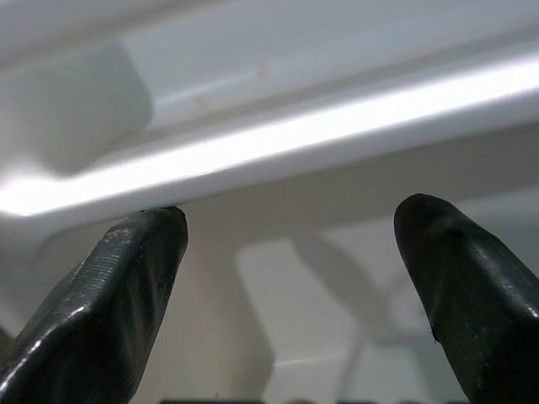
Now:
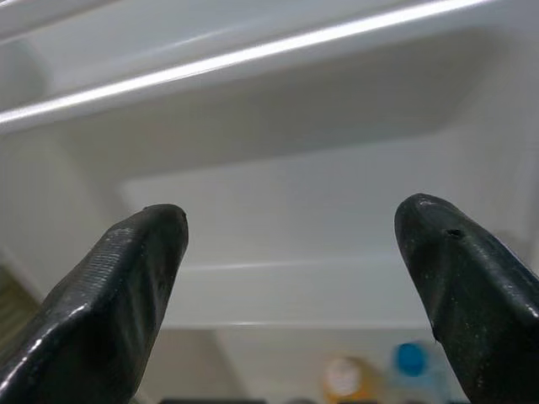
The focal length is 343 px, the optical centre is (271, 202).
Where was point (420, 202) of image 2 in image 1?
on the gripper
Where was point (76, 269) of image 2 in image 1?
on the gripper
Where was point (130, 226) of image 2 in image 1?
on the gripper
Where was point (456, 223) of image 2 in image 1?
on the gripper
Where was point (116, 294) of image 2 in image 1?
on the gripper
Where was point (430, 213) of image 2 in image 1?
on the gripper
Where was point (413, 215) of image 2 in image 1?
on the gripper
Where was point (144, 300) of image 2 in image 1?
on the gripper
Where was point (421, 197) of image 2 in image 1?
on the gripper
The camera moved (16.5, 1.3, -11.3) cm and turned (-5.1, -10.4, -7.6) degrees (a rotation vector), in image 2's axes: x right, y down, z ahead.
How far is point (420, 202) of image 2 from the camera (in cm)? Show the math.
Match in image 1: it moves with the camera, so can't triangulate
Depth: about 9.0 cm
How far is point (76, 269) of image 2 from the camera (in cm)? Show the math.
Match in image 1: it moves with the camera, so can't triangulate
Depth: about 6.5 cm
